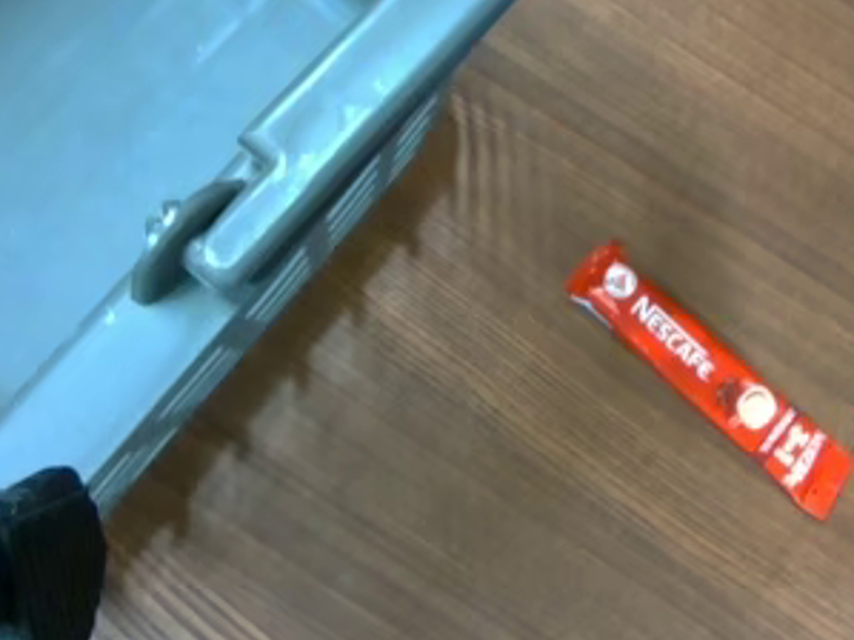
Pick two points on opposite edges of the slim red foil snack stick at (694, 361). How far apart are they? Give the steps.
True size ~ 15.5 cm
Opposite edges: (585, 260), (837, 492)
Apparent size = sqrt((837 - 585)**2 + (492 - 260)**2) = 343 px
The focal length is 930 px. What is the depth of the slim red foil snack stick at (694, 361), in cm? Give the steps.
Distance from the camera = focal length * true size / apparent size = 930 * 15.5 / 343 = 42.0 cm
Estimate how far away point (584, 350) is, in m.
0.422
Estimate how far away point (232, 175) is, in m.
0.131
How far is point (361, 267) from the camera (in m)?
0.416
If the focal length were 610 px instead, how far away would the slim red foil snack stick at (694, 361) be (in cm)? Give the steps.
Distance from the camera = focal length * true size / apparent size = 610 * 15.5 / 343 = 27.6 cm
